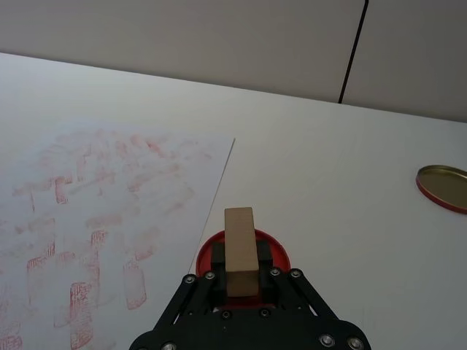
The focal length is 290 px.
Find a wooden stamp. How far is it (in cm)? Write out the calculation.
Location: (241, 249)
Opposite edges: (239, 208), (243, 297)
Size in pixels = √((243 - 239)² + (297 - 208)²) = 89 px
True size ≈ 5.2 cm
Distance = focal length · true size / size in pixels = 290 · 5.2 / 89 = 16.9 cm
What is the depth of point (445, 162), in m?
0.306
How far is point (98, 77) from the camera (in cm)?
45.6
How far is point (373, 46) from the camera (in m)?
0.354
